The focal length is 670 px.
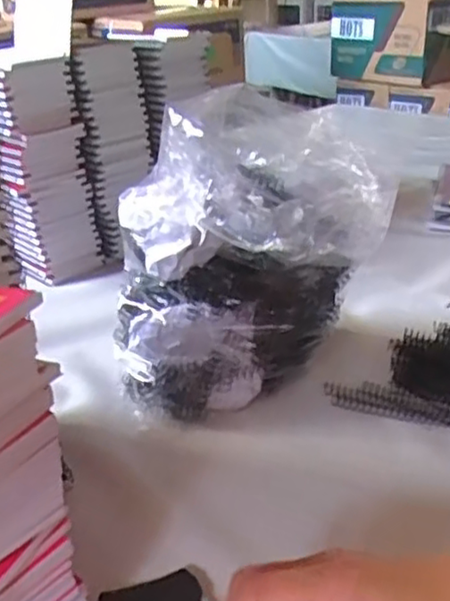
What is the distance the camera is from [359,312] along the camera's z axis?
750mm

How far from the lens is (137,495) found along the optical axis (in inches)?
20.47

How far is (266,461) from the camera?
0.538 metres

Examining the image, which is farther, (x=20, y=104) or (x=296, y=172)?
(x=20, y=104)

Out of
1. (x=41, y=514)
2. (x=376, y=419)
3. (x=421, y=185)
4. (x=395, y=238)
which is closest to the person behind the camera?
(x=41, y=514)

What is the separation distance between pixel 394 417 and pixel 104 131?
0.517 meters

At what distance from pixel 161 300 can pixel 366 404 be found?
0.203 metres

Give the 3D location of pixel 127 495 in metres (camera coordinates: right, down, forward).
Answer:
(-0.076, 0.153, 0.519)

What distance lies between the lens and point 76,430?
23.20 inches

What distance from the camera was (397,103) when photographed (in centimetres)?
225.5

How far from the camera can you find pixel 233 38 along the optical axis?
1.997m

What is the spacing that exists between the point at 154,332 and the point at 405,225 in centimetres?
48.3

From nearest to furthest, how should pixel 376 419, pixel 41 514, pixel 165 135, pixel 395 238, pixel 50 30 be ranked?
pixel 41 514
pixel 165 135
pixel 376 419
pixel 50 30
pixel 395 238

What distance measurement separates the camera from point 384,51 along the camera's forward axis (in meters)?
2.157

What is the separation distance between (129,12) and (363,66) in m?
0.807

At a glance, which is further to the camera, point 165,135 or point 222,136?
point 222,136

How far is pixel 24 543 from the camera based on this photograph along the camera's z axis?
33.8cm

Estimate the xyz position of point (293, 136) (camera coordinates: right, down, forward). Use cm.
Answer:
(6.0, -14.2, 58.9)

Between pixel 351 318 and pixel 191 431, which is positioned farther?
pixel 351 318

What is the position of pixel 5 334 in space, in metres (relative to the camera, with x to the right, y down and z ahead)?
(-0.092, 0.015, 0.282)

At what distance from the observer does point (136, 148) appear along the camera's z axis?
0.886 m

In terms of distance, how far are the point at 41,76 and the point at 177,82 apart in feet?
0.595

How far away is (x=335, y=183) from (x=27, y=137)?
40.5 centimetres
